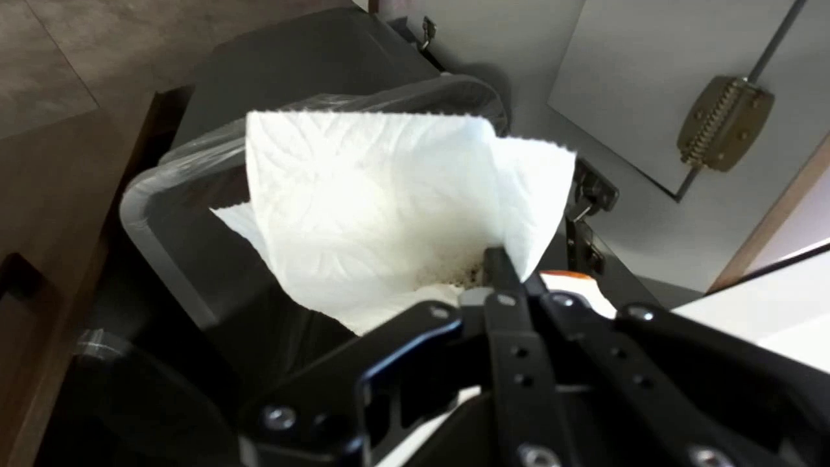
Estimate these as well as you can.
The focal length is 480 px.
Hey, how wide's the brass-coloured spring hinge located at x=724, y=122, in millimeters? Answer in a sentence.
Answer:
The brass-coloured spring hinge located at x=724, y=122 measures 42 mm across.
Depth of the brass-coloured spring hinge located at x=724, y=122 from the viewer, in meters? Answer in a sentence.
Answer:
From where the picture was taken, the brass-coloured spring hinge located at x=724, y=122 is about 0.277 m away.
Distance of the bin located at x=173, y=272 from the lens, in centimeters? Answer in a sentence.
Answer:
The bin located at x=173, y=272 appears at a camera distance of 50.1 cm.
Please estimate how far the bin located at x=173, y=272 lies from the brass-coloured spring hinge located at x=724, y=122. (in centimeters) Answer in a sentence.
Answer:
The bin located at x=173, y=272 and the brass-coloured spring hinge located at x=724, y=122 sit about 50.1 cm from each other.
